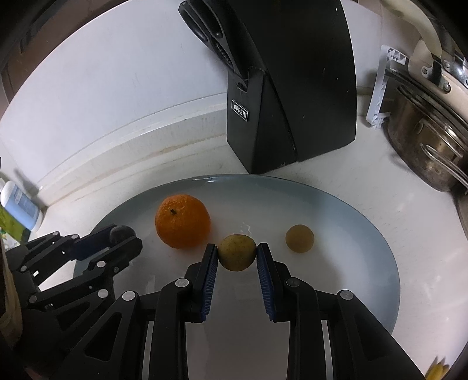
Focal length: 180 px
Query: Before the grasp: does the small tan fruit located at (300, 238) fit within a 41 mm grip aperture? True or false?
Result: true
Query: What's the length of the vector from the plate located at (380, 242) to the black OPPEIN knife block located at (290, 96)? Answer in a sentence.
Result: The actual distance between the plate and the black OPPEIN knife block is close to 147 mm.
Query: If I'm looking through this camera, how far away is the black OPPEIN knife block? Answer in a sentence.
Result: From the viewpoint of this photo, the black OPPEIN knife block is 132 mm away.
